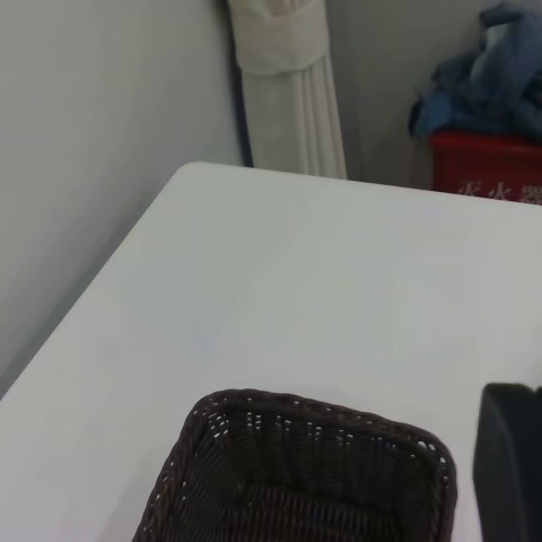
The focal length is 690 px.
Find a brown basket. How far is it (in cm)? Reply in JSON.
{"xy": [263, 465], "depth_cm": 56.4}
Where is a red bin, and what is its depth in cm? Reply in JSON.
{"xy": [483, 166], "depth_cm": 106.8}
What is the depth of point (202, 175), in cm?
86.5
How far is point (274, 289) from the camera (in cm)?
72.7
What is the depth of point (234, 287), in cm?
73.5
